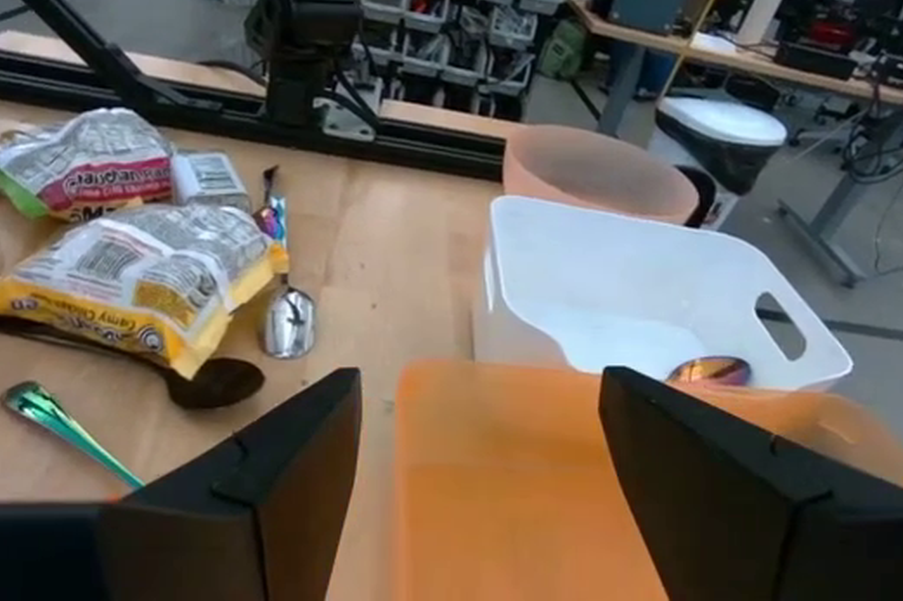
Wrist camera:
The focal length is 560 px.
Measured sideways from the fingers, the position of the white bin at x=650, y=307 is one hundred fifty-eight millimetres right.
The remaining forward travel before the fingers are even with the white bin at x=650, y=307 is two hundred ninety-five millimetres.
